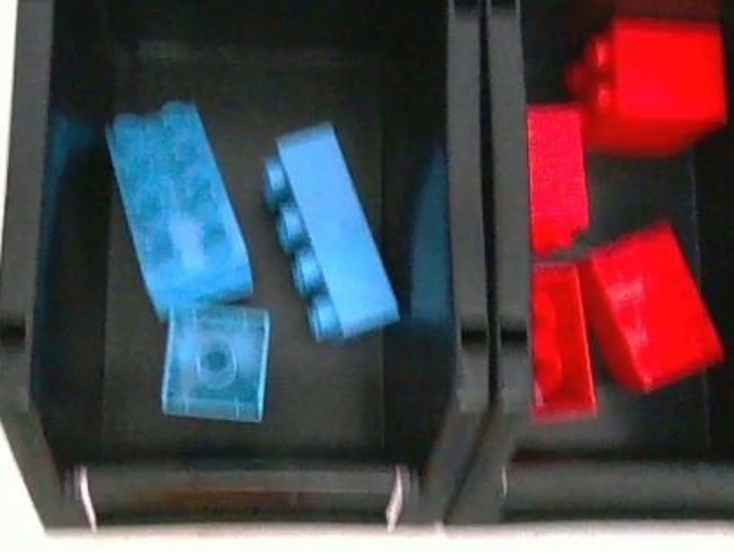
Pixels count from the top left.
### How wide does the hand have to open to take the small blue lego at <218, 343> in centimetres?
approx. 3.3 centimetres

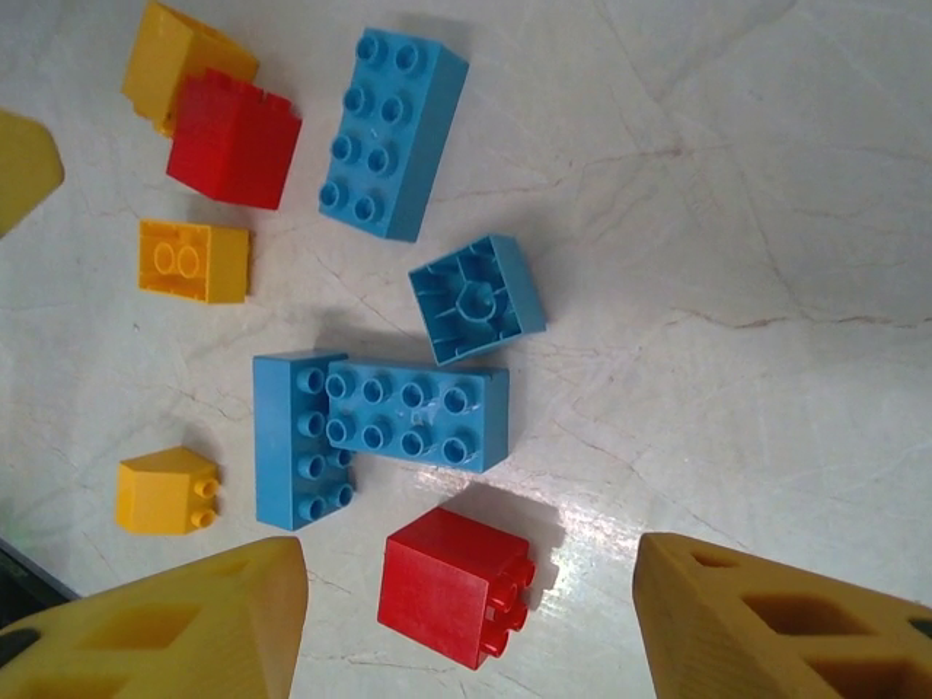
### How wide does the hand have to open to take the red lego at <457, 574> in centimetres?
approx. 5.1 centimetres

